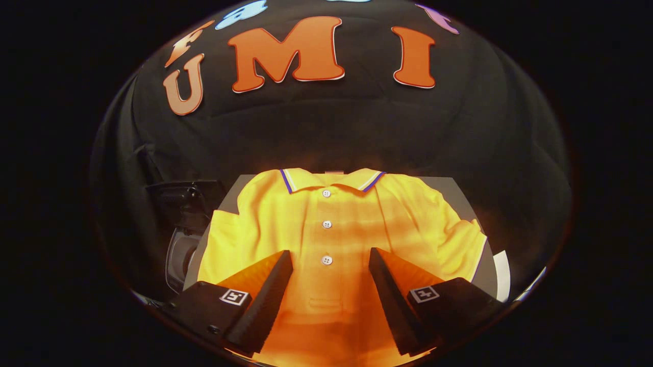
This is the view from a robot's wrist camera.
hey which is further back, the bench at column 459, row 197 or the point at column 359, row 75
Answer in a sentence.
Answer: Measured from the camera, the farther of the bench at column 459, row 197 and the point at column 359, row 75 is the point at column 359, row 75.
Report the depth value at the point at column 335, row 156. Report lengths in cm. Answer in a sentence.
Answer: The estimated depth of the point at column 335, row 156 from the camera is 64.2 centimeters.
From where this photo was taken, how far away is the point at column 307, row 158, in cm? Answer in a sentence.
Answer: Seen from the camera, the point at column 307, row 158 lies at a depth of 65.3 centimeters.
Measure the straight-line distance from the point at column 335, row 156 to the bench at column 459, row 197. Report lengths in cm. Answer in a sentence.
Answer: The bench at column 459, row 197 lies at a distance from the point at column 335, row 156 of about 50.2 centimeters.
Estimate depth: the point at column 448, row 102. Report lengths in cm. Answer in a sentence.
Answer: In this image, the depth of the point at column 448, row 102 is roughly 40.7 centimeters.
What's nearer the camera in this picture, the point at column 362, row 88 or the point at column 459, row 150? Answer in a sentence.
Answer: The nearer to the camera, of the point at column 362, row 88 and the point at column 459, row 150, is the point at column 362, row 88.
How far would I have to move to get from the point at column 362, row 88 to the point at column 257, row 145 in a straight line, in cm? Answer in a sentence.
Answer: Between the point at column 362, row 88 and the point at column 257, row 145, the distance is 46.0 centimeters.
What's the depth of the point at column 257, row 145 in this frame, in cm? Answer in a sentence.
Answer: The camera is separated from the point at column 257, row 145 by 60.0 centimeters.
